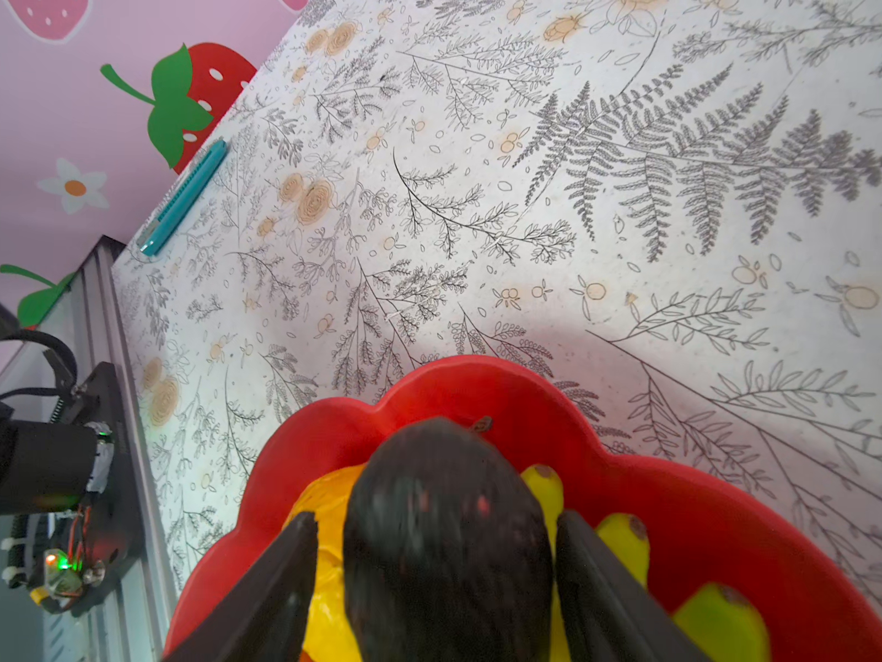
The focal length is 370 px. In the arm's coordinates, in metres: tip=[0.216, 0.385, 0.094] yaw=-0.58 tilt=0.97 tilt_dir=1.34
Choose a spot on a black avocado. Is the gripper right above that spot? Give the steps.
Black avocado: at (446, 533)
Where the gripper would land: (438, 536)
Gap right in the image ≈ 0.009 m
Gap up in the image ≈ 0.002 m
Image right, in the arm's axes = (cos(yaw), sin(yaw)) = (cos(-0.58), sin(-0.58)) = (0.836, -0.548)
Image up, in the arm's axes = (-sin(yaw), cos(yaw)) = (0.548, 0.836)
Move = gap right · image right + gap up · image up = 0.009 · (0.836, -0.548) + 0.002 · (0.548, 0.836) = (0.009, -0.003) m
New position = tip + move = (0.216, 0.385) + (0.009, -0.003) = (0.225, 0.382) m
Length of the move = √(0.009² + (-0.003)²) = 0.009 m
Lined up (within 0.02 m)? 0.009 < 0.02, so yes
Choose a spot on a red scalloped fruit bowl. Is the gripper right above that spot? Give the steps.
Red scalloped fruit bowl: at (716, 517)
Where the gripper would land: (438, 536)
Gap right in the image ≈ 0.066 m
Gap up in the image ≈ 0.006 m
Image right, in the arm's axes = (cos(yaw), sin(yaw)) = (cos(-0.58), sin(-0.58)) = (0.836, -0.548)
Image up, in the arm's axes = (-sin(yaw), cos(yaw)) = (0.548, 0.836)
Move = gap right · image right + gap up · image up = 0.066 · (0.836, -0.548) + 0.006 · (0.548, 0.836) = (0.058, -0.031) m
New position = tip + move = (0.216, 0.385) + (0.058, -0.031) = (0.274, 0.354) m
Length of the move = √(0.058² + (-0.031)²) = 0.066 m
Lined up (within 0.02 m)? 0.066 ≥ 0.02, so no
